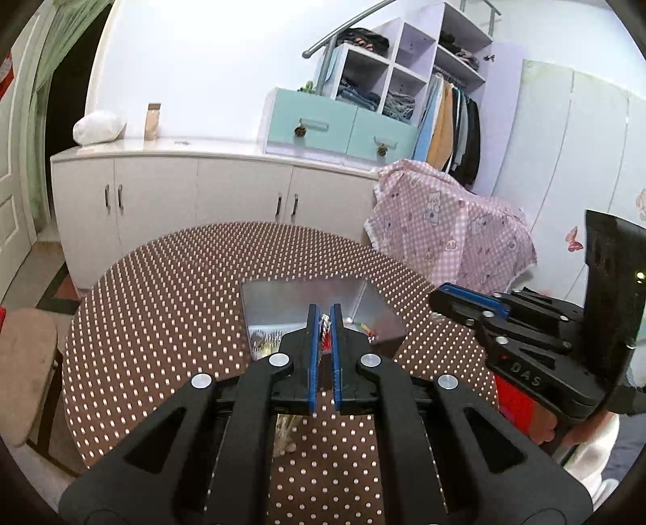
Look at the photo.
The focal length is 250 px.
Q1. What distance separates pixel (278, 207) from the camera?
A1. 1.01 meters from the camera.

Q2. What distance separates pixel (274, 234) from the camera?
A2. 0.47 meters from the camera.

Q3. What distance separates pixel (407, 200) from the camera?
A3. 1.03 meters from the camera.

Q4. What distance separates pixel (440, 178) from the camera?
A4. 1.11 meters from the camera.

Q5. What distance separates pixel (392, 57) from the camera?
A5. 0.91 meters from the camera.

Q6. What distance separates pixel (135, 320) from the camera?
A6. 0.21 meters from the camera.

